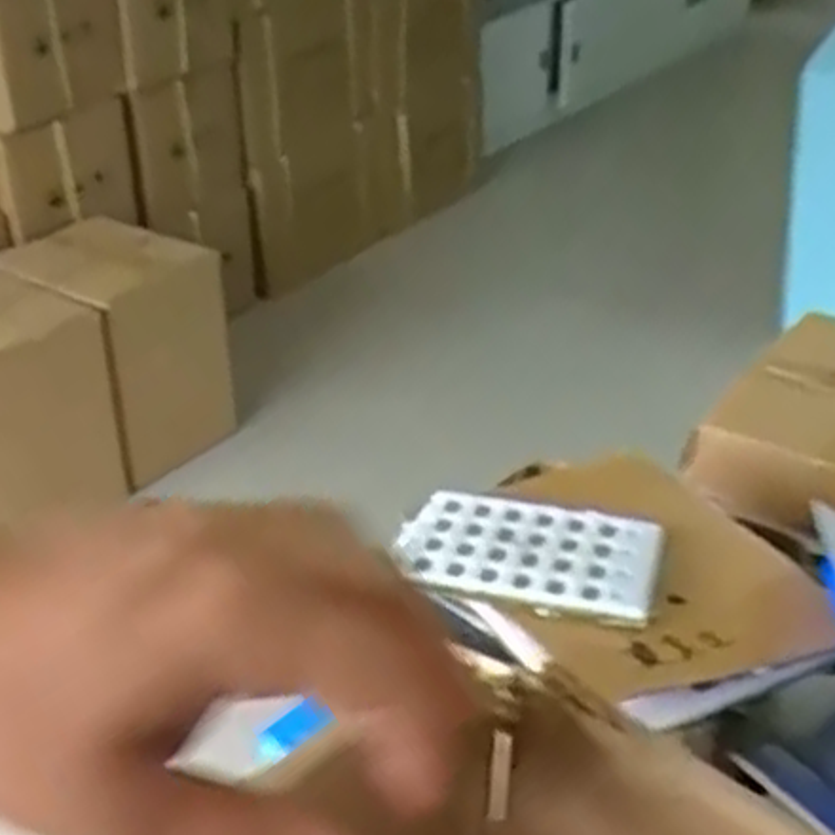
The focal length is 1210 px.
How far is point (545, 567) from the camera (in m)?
0.75
